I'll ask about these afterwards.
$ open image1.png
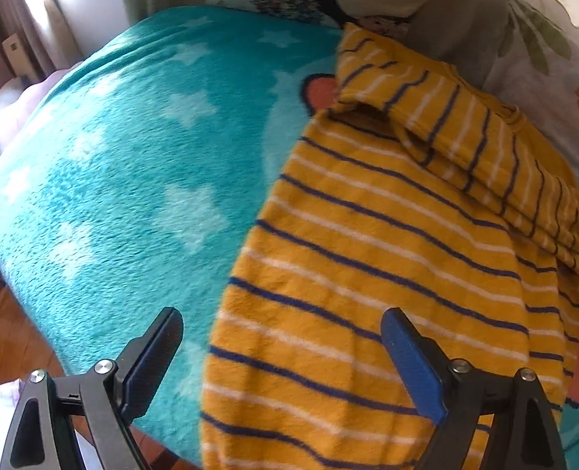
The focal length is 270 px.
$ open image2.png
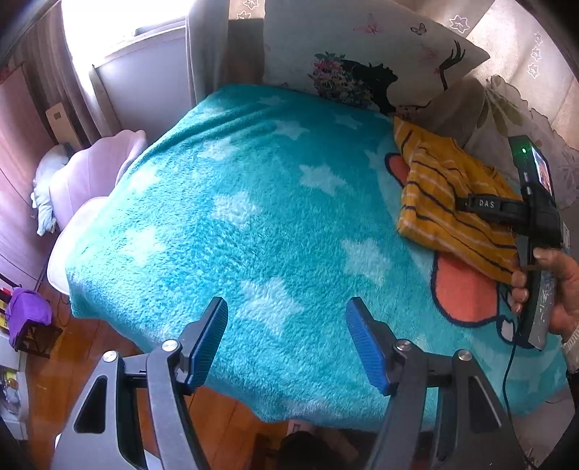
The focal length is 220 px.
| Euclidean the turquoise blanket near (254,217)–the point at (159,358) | 18.4 cm. |
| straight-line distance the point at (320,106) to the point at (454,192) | 28.4 cm. |
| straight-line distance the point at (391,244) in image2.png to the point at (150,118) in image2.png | 96.0 cm. |
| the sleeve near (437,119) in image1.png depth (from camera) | 18.6 cm. |
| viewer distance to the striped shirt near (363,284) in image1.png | 16.0 cm. |
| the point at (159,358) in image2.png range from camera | 6.4 cm. |
